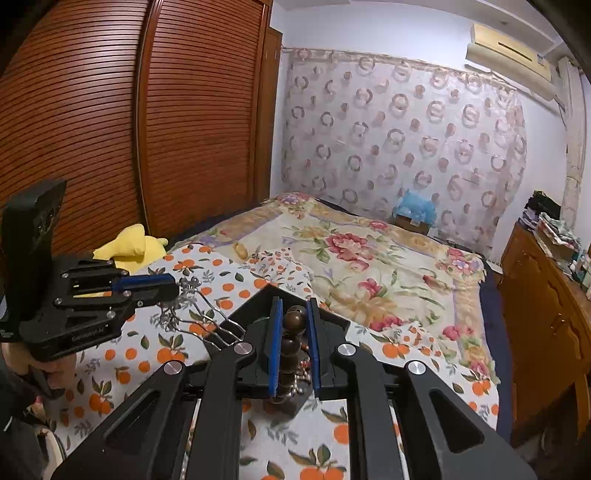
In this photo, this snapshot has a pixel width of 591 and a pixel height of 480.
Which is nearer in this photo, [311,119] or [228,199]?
[228,199]

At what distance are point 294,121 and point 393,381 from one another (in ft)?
7.691

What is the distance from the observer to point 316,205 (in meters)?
1.451

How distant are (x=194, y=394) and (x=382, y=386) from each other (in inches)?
2.49

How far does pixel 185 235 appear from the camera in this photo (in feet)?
3.162

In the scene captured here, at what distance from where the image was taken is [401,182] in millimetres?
1782

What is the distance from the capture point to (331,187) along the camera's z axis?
83.99 inches

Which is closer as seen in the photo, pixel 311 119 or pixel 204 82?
pixel 204 82

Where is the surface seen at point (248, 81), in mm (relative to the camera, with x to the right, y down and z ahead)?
(-256, -940, 1001)

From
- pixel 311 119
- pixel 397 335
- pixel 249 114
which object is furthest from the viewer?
pixel 311 119

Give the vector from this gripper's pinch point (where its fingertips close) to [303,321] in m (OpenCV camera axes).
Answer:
(0.004, 0.000, -0.019)

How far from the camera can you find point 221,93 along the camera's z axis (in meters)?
0.896

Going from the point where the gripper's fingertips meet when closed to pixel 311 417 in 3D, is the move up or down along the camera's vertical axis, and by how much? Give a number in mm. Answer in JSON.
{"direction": "down", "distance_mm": 156}

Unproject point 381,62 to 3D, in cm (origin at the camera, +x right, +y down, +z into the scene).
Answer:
(74.4, -160.0, 135.7)

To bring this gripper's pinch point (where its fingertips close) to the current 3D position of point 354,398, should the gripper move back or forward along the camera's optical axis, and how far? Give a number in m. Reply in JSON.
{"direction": "back", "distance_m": 0.072}

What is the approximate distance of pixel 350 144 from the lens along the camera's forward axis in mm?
1861

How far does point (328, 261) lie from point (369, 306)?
0.296 metres

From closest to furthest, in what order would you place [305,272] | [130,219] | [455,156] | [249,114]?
[305,272] → [130,219] → [249,114] → [455,156]

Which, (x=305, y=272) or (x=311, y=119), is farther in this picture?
(x=311, y=119)

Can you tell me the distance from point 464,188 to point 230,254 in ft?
6.098

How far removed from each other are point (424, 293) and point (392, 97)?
1.625 meters

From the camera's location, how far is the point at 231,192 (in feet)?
4.138

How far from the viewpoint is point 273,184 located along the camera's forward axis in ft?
7.928

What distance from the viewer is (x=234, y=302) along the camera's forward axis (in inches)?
14.05

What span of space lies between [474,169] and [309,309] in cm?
204.8

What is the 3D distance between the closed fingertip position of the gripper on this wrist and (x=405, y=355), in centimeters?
24.8

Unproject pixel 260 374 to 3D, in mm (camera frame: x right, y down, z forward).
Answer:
(-12, 44, 71)
